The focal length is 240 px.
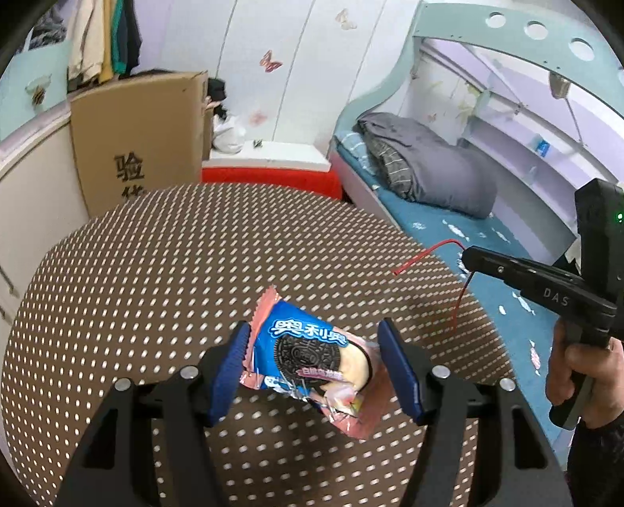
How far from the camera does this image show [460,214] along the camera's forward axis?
1.235 m

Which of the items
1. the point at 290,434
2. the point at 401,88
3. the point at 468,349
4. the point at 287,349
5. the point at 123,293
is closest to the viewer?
the point at 287,349

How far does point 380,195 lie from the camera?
3.607 ft

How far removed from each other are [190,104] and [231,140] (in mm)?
574

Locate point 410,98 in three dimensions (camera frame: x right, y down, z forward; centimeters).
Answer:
(68.5, -109.2, 134.1)

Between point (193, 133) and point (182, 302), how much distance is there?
0.642 metres

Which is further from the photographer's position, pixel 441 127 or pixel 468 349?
pixel 441 127

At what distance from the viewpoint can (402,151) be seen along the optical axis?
1.052 metres

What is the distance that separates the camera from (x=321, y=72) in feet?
3.714

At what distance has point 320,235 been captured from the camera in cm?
28.7

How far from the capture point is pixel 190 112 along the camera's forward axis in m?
0.553

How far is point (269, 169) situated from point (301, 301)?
106.9cm

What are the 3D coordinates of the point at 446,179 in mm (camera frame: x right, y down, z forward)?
(684, -384, 1063)

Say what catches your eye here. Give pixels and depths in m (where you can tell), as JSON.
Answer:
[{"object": "string", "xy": [417, 257]}, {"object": "brown dotted round table", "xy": [173, 275], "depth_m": 0.194}]

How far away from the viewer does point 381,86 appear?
1.241 metres

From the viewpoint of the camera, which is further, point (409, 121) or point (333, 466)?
point (409, 121)

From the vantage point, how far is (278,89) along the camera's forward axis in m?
1.154

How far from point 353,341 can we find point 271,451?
3.81 inches
